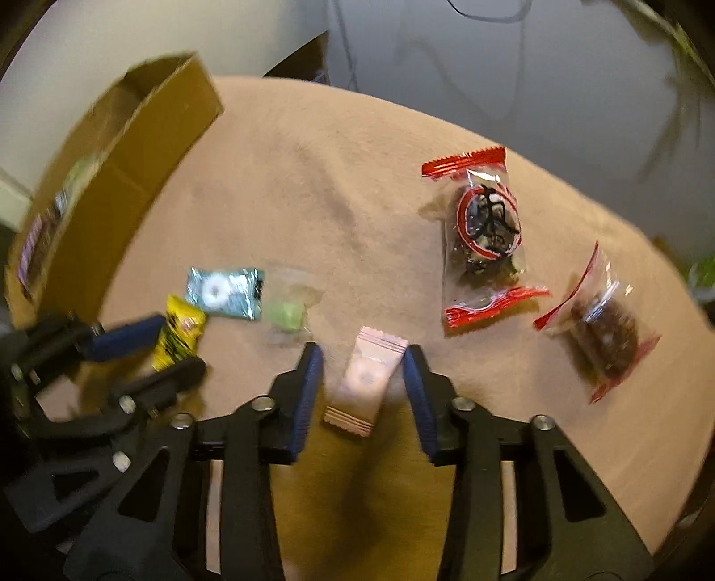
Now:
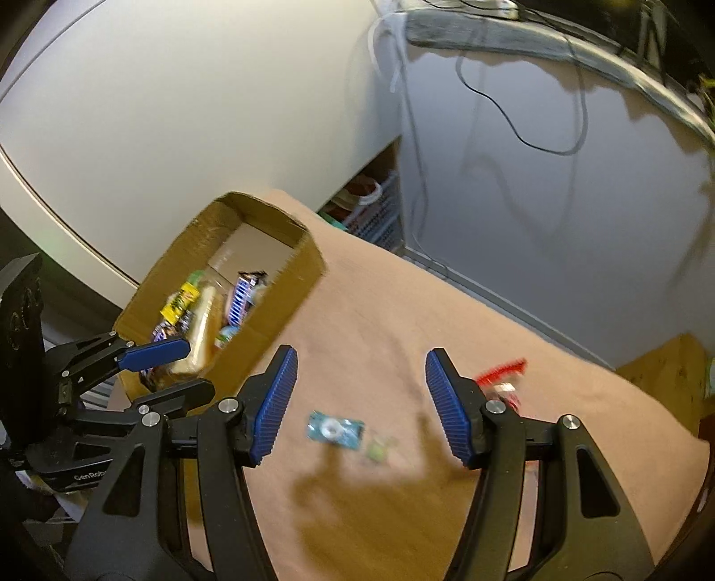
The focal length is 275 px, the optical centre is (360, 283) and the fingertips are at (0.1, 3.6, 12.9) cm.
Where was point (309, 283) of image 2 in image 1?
[202, 123]
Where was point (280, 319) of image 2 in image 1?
[165, 169]
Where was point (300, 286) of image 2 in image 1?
[186, 121]
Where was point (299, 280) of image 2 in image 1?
[183, 109]
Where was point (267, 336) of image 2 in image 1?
[150, 192]
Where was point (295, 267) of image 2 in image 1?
[176, 90]
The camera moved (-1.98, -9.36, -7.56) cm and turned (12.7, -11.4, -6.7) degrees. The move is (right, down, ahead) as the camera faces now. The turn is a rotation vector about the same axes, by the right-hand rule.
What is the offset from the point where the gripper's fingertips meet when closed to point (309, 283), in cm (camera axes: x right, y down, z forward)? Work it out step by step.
Same point in image 1: (202, 123)
Lens distortion: too large to triangulate
Depth ≈ 27.2 cm
Right of the camera = (x - centre x) * depth / focal length = (309 - 360) * 27.2 / 275 = -5.0 cm
Down from the camera = (y - centre y) * depth / focal length = (283 - 283) * 27.2 / 275 = 0.0 cm
From the fingertips = (right, down, depth) - fingertips = (-5.0, 0.0, 27.2) - (0.1, 3.6, 12.9) = (-5.1, -3.6, 14.3) cm
Between the fingers? no
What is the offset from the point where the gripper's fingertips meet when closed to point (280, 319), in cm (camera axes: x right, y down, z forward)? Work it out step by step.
Same point in image 1: (165, 169)
Lens distortion: too large to triangulate
Depth ≈ 25.4 cm
Right of the camera ≈ -7.6 cm
Down from the camera ≈ 3.4 cm
From the fingertips = (right, down, depth) - fingertips = (-7.6, 3.4, 25.4) - (0.1, 3.6, 12.9) = (-7.7, -0.2, 12.5) cm
Between the fingers? no
